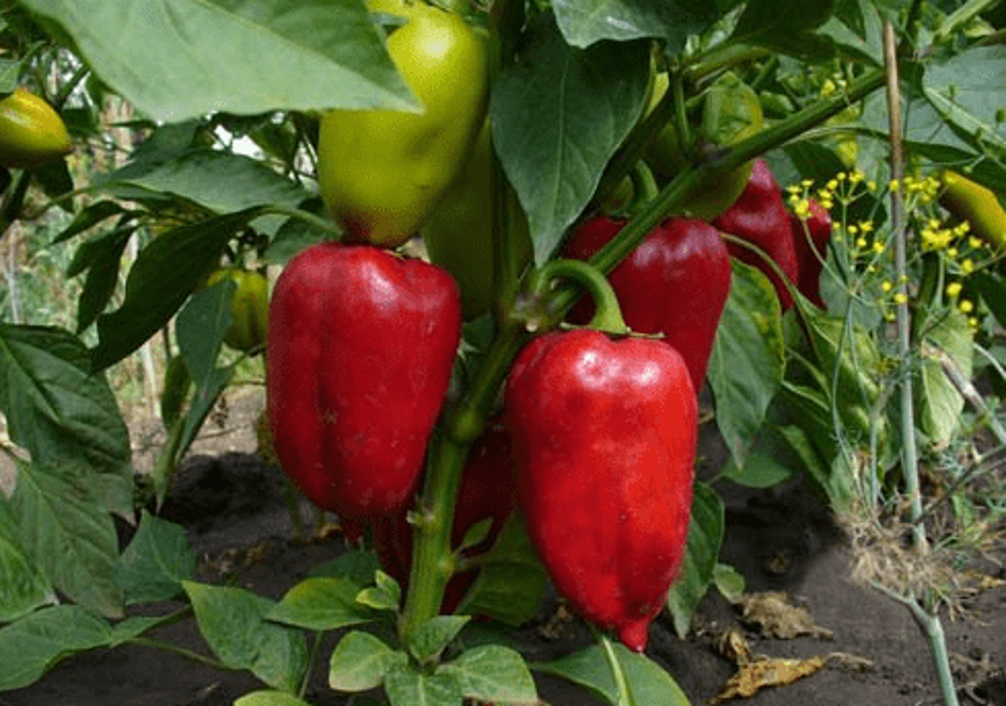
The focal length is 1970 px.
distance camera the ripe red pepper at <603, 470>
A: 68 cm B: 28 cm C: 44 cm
A
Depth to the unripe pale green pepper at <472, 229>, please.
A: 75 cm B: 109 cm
A
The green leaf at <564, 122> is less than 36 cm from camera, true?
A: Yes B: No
B
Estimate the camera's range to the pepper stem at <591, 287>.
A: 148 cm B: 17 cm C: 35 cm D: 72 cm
D
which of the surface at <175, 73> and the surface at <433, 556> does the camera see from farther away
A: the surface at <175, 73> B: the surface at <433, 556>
B
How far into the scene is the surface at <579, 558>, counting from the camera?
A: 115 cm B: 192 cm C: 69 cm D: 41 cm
C
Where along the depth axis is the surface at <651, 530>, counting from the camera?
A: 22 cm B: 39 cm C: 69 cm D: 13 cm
C
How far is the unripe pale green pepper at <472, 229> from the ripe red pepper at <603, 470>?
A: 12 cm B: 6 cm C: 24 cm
A
